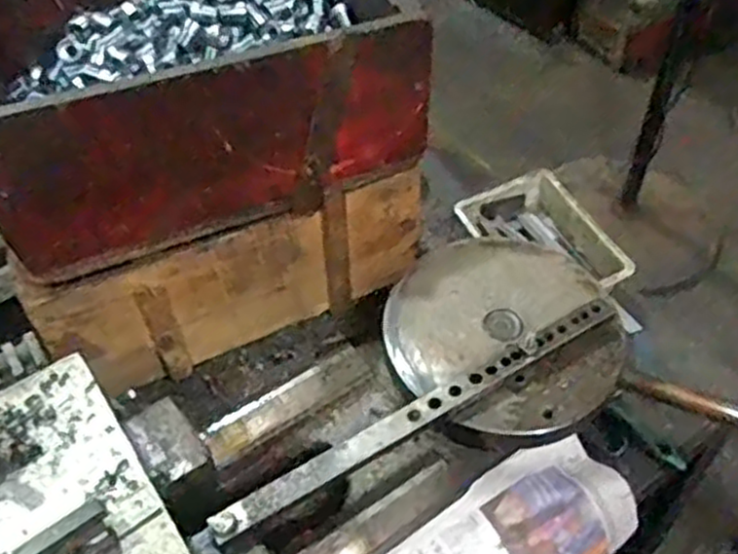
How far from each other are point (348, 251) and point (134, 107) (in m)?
0.26

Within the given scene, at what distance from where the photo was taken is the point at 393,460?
1.882ft

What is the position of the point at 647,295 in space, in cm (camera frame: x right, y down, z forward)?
(62.8, 4.2, 165.0)

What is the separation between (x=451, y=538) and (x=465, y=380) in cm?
13.6

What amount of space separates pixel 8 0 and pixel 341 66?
1.027 feet

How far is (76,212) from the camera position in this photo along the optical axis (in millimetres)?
572

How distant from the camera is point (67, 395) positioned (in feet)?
1.68

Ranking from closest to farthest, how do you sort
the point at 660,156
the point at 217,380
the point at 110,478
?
the point at 110,478
the point at 217,380
the point at 660,156

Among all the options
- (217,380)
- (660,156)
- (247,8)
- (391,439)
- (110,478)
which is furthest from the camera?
(660,156)

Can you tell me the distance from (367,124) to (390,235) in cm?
14.8

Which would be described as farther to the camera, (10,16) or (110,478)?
(10,16)

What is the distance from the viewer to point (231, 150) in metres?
0.59

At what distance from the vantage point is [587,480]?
0.63 meters

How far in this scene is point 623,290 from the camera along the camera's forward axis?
1.68m

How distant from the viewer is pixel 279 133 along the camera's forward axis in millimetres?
602

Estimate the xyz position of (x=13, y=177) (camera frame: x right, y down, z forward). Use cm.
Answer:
(-24.2, -6.8, 52.9)

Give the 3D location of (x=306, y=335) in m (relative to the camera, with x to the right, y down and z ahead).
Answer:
(-0.063, 0.059, 0.782)

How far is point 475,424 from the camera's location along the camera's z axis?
0.54 meters

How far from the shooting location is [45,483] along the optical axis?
0.47 meters

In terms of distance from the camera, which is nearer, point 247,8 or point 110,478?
point 110,478

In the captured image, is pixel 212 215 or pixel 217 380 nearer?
pixel 212 215

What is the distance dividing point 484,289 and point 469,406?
0.371 feet

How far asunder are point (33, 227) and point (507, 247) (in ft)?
1.23
